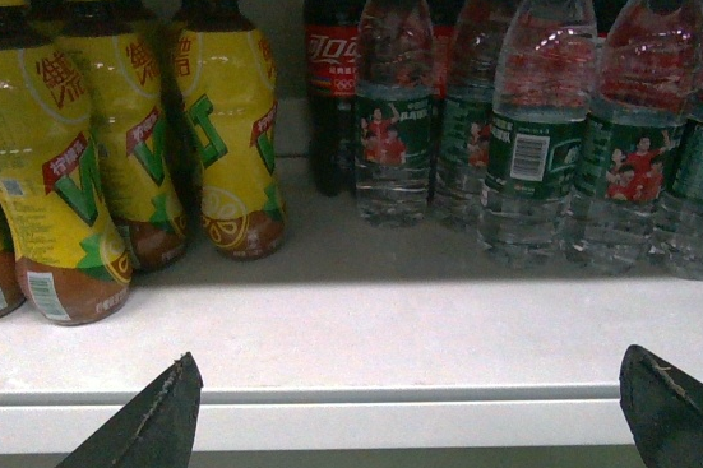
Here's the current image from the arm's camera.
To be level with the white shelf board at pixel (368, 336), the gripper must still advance 19.0 cm.
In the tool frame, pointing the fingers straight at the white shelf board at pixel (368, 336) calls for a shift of 0.3 cm left and 14.0 cm down.
